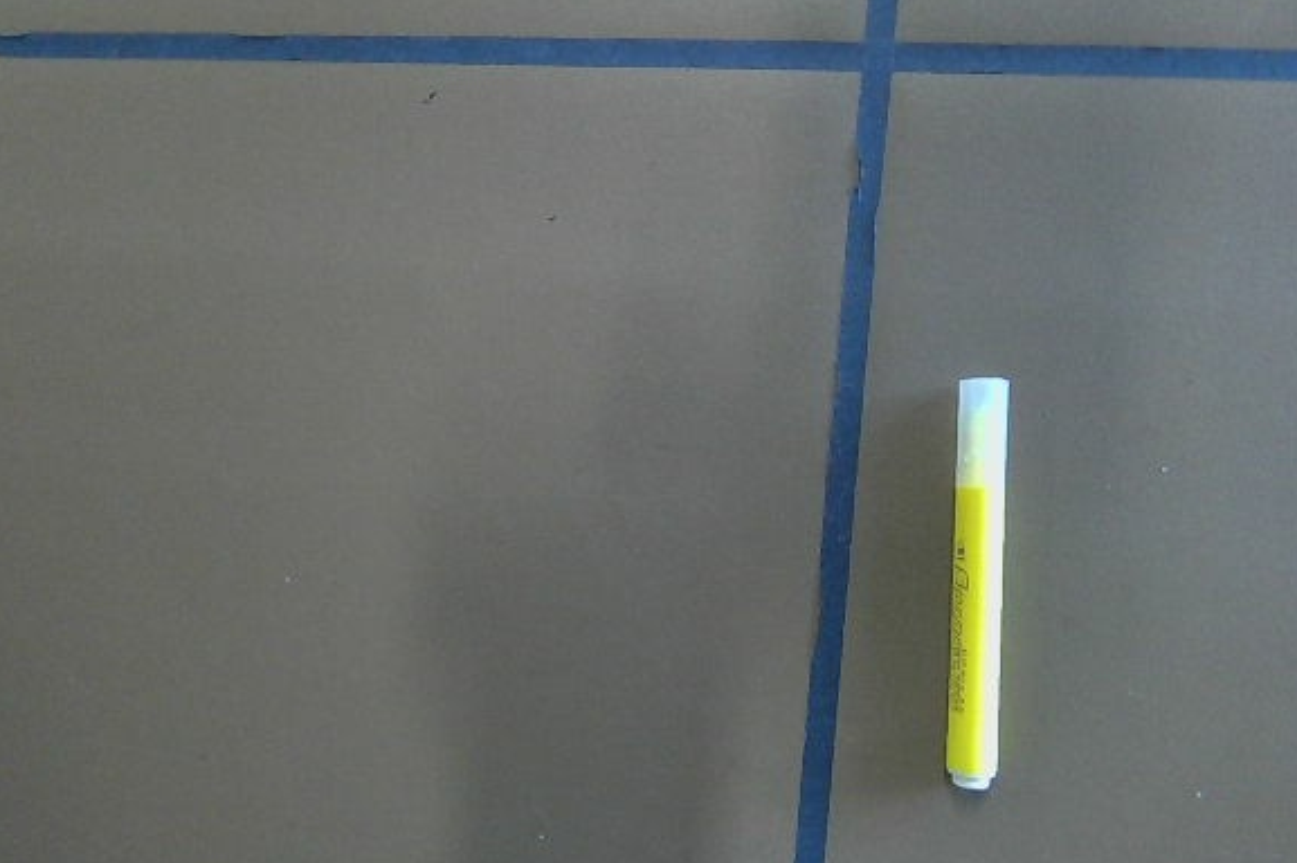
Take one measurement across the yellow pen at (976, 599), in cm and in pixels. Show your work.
Real span ~ 13.2 cm
Edges: (970, 789), (983, 378)
Apparent span = sqrt((983 - 970)**2 + (789 - 378)**2) = 411 px
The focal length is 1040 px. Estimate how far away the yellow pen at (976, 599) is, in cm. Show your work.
Depth = focal length * real span / apparent span = 1040 * 13.2 / 411 = 33.4 cm
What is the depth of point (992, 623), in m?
0.335
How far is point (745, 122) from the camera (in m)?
0.363
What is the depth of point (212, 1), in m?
0.394
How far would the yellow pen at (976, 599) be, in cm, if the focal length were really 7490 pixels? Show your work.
Depth = focal length * real span / apparent span = 7490 * 13.2 / 411 = 240.6 cm
